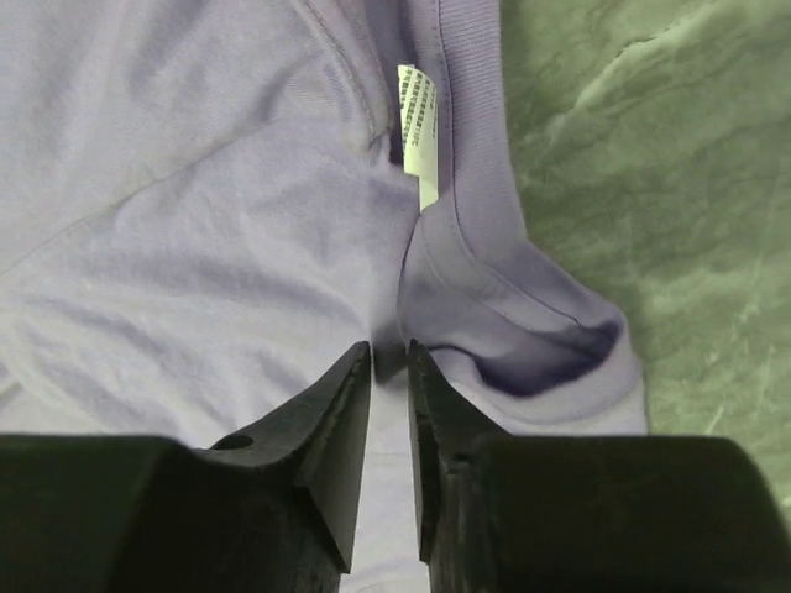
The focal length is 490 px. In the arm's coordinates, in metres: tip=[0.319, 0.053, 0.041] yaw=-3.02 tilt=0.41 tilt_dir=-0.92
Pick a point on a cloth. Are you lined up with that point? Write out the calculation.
Cloth: at (215, 227)
Going straight down, the gripper lands at: (408, 306)
Offset right in the picture ~ -0.072 m
Offset up in the picture ~ 0.024 m
Picture right, in the arm's axes = (cos(yaw), sin(yaw)) = (cos(-3.02), sin(-3.02)) = (-0.993, -0.121)
Picture up, in the arm's axes = (-sin(yaw), cos(yaw)) = (0.121, -0.993)
Move = offset right * picture right + offset up * picture up = -0.072 * (-0.993, -0.121) + 0.024 * (0.121, -0.993) = (0.074, -0.015) m
New position = tip + move = (0.319, 0.053) + (0.074, -0.015) = (0.393, 0.038) m
Length of the move = sqrt(0.074**2 + (-0.015)**2) = 0.076 m
Lined up (within 0.02 m)? 0.076 >= 0.02, so no
